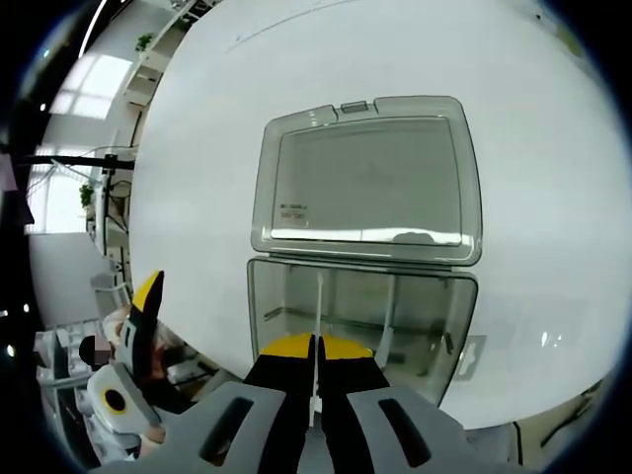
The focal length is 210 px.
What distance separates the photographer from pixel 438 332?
13.5 centimetres

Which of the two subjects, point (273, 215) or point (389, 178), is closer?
point (389, 178)

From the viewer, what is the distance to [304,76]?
179 millimetres

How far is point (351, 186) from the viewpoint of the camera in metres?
0.14

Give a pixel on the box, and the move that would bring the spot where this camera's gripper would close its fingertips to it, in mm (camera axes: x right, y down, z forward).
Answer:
[449,297], offset (97, -19, 7)

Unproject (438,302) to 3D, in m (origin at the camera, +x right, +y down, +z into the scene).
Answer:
(0.094, 0.047, 0.136)

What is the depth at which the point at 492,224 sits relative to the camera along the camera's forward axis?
0.383 ft

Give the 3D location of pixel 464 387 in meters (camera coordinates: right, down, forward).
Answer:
(0.137, 0.136, 0.121)

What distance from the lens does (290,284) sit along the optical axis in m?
0.19

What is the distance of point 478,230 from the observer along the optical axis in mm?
95

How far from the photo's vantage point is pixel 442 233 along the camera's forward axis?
0.11 meters

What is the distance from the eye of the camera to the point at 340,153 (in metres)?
0.14

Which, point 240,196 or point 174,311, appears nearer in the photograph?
point 240,196

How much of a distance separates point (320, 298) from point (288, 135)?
0.14m

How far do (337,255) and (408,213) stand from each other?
53 millimetres

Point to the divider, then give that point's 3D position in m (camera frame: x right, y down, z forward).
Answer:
(318, 301), at (0.001, 0.052, 0.176)

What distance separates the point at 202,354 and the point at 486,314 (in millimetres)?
394

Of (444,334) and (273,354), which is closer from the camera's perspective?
(273,354)

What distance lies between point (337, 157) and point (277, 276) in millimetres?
114
